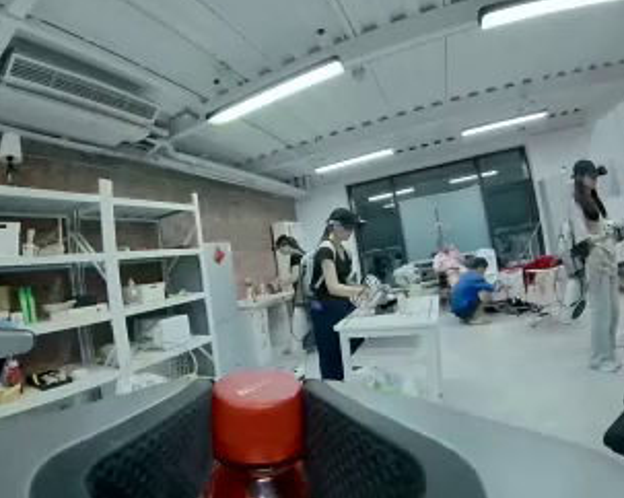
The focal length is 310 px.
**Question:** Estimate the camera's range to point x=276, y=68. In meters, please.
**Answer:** 2.482 meters.

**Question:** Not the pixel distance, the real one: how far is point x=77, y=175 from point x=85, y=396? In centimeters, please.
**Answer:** 196.4 centimeters.

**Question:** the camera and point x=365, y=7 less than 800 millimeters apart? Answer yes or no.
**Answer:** No.

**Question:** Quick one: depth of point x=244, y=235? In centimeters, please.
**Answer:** 466.7 centimeters.

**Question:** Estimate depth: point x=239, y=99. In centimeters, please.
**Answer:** 225.5 centimeters.

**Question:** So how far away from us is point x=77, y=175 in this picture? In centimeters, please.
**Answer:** 230.9 centimeters.

